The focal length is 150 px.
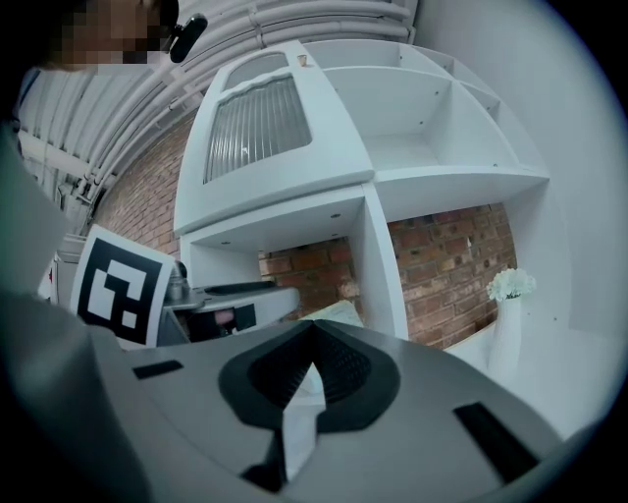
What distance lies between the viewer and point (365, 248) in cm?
21.4

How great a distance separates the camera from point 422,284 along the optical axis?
42.0cm

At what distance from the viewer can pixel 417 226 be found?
446mm

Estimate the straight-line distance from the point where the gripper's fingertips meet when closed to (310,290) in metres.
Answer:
0.369

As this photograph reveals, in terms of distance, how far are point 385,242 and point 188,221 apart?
0.857ft

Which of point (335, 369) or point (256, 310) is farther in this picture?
point (256, 310)

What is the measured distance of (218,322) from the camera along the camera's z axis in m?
0.094

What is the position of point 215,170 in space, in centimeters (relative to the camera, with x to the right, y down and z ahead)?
(-15.1, -11.7, 18.6)

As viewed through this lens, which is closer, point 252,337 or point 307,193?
point 252,337

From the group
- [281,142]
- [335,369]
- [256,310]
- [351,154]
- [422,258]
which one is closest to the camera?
[335,369]

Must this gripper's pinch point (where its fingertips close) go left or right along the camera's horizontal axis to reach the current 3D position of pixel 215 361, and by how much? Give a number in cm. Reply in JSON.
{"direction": "left", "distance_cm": 3.3}

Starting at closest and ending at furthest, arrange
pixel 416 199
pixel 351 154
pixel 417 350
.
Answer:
pixel 417 350 < pixel 351 154 < pixel 416 199

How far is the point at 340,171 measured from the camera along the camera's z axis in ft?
0.498

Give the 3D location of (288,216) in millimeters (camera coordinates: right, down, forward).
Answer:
(-32, -39, 180)

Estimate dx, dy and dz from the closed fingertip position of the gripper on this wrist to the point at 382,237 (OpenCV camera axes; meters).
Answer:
(0.080, -0.064, 0.045)

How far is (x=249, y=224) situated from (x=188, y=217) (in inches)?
4.03

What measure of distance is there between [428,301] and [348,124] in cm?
53.9

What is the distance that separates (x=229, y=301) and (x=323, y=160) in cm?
17.1

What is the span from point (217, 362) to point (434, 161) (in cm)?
68.1

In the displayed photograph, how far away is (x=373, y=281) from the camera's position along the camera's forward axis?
0.205m

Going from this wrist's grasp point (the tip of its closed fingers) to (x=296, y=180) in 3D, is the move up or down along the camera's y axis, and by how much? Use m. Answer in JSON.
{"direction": "up", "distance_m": 0.129}

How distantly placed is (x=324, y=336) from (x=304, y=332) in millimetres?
14

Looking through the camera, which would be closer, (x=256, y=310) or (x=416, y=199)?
(x=256, y=310)

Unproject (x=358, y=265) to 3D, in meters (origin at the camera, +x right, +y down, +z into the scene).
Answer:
(0.095, 0.039, 0.313)

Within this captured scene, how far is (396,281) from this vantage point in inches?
5.69

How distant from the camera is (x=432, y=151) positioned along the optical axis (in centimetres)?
40.0

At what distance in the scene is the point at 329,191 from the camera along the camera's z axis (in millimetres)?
166
